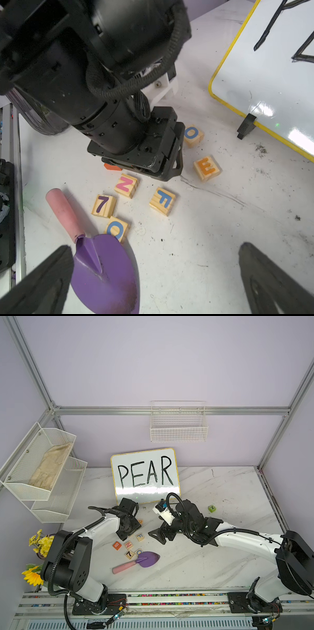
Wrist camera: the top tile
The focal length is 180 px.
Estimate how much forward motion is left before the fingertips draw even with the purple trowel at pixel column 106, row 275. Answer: About 69 millimetres.
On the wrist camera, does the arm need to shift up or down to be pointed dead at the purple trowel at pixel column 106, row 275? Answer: In the picture, down.
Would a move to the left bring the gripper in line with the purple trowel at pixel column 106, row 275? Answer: yep
